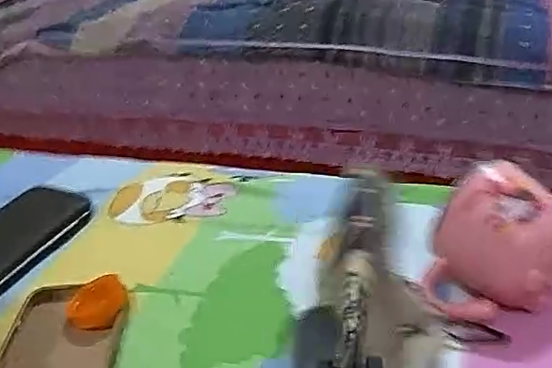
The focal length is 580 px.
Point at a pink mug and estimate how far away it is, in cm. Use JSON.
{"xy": [508, 240], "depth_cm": 31.6}
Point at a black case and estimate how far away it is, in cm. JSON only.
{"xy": [37, 219], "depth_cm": 41.6}
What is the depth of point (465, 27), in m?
1.03
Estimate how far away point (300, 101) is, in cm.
113.8
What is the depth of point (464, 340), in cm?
32.3
